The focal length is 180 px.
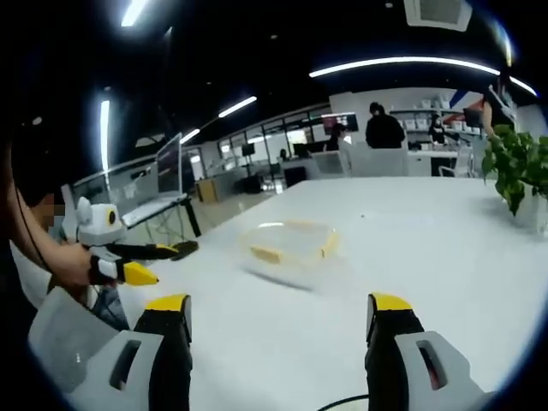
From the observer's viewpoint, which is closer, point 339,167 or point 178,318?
point 178,318

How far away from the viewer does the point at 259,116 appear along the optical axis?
505.7 cm

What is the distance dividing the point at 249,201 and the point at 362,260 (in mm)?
3766

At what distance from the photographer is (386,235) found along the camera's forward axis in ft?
1.213

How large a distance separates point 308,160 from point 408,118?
3297 mm

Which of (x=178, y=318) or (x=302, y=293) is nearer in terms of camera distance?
(x=178, y=318)

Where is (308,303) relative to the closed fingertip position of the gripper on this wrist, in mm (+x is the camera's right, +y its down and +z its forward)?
(37, 86, 121)

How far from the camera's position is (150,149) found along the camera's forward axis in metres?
4.060

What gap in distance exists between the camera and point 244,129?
17.111 feet

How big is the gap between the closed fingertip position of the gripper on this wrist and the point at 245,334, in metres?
0.154

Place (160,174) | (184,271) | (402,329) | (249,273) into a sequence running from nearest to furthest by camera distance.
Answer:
1. (402,329)
2. (249,273)
3. (184,271)
4. (160,174)

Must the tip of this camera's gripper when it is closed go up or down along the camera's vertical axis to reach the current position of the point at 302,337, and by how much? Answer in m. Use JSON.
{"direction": "down", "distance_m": 0.108}

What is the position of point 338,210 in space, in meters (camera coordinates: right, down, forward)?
(0.208, -0.002, 0.587)

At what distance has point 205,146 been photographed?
200.61 inches

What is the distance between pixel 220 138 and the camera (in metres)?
5.336

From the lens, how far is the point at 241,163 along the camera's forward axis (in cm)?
517.3

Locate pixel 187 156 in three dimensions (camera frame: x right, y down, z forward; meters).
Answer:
(-2.634, -1.606, 4.728)

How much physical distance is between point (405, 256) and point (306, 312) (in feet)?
0.720

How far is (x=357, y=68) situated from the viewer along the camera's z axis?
3234 mm

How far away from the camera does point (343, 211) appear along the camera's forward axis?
565 millimetres

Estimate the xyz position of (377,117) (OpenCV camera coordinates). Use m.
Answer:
(1.342, -1.245, 1.930)

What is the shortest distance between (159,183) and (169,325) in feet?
2.952

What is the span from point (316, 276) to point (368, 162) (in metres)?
1.232

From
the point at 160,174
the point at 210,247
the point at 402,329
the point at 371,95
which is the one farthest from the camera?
the point at 371,95

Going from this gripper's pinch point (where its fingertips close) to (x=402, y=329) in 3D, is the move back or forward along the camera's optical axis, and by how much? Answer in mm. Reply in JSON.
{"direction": "back", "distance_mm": 74}

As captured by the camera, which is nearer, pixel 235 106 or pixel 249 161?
pixel 235 106

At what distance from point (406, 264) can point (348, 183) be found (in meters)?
0.723
